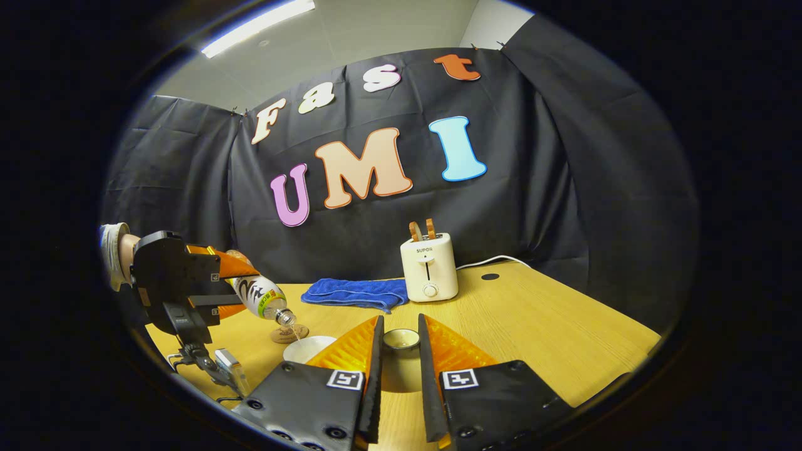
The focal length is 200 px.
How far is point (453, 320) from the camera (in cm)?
35.6
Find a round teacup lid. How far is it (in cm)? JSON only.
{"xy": [401, 339], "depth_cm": 11.4}
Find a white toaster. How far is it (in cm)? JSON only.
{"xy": [429, 266], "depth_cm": 45.5}
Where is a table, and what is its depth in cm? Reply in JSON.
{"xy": [533, 326], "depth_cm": 25.5}
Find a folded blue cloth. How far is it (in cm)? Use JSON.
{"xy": [358, 292], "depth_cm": 53.0}
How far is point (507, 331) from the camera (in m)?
0.270
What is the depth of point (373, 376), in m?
0.065
